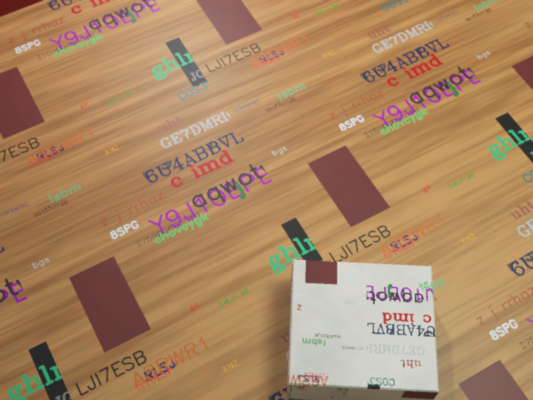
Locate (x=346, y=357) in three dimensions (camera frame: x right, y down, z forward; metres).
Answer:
(0.043, 0.086, 0.429)

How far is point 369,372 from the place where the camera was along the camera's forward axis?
0.425 meters

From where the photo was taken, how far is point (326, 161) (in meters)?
0.524

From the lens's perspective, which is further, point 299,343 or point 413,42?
point 413,42

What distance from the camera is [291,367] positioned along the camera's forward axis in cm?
42.6

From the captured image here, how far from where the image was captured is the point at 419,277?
452 mm

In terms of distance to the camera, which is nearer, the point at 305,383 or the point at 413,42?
the point at 305,383

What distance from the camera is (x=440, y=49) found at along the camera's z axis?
0.571m

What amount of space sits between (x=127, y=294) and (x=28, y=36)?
220 millimetres

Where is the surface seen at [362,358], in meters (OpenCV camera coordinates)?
(0.052, 0.086, 0.429)

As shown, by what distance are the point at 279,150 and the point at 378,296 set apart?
0.432 feet

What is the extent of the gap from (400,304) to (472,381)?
63mm

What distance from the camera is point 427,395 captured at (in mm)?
427

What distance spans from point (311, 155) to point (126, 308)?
15.7 cm

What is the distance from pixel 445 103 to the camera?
21.57 inches

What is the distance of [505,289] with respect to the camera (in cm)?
48.1

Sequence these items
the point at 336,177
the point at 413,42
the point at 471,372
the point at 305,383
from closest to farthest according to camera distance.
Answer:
the point at 305,383 → the point at 471,372 → the point at 336,177 → the point at 413,42
